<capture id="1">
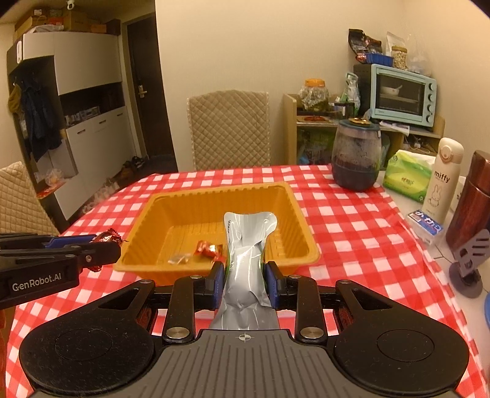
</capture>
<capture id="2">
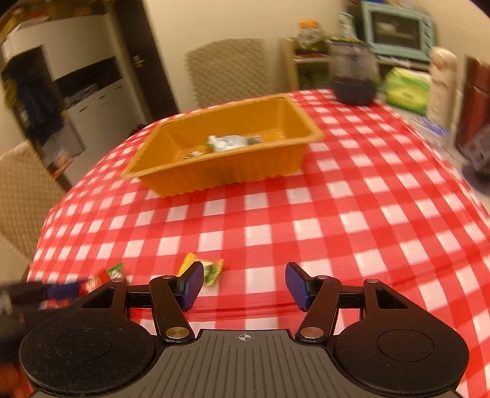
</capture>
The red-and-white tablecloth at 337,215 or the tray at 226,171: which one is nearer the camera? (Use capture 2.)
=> The red-and-white tablecloth
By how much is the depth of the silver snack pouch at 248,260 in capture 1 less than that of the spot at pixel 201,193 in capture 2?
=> 7.4 inches
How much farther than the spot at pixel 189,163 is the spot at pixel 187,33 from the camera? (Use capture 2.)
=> 30.8 inches
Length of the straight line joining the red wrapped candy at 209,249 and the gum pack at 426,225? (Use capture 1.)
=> 16.3 inches
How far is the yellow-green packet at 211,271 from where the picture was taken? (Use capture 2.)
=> 8.7 inches
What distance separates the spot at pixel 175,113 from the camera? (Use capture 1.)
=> 52.8 inches
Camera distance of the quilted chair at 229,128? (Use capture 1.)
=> 45.5 inches
